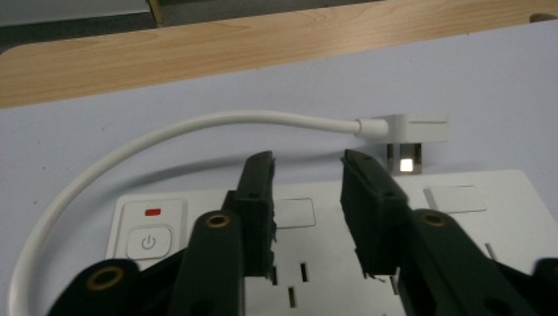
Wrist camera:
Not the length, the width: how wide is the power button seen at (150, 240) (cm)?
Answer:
1.8 cm
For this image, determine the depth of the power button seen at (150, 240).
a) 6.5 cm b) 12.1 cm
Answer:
b) 12.1 cm
